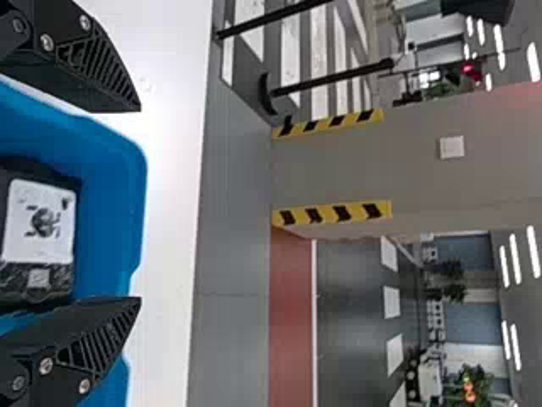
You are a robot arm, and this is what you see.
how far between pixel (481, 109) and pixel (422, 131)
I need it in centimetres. 34 centimeters
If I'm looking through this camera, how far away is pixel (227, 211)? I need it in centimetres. 209 centimeters
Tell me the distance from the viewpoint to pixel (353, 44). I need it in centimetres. 600 centimeters
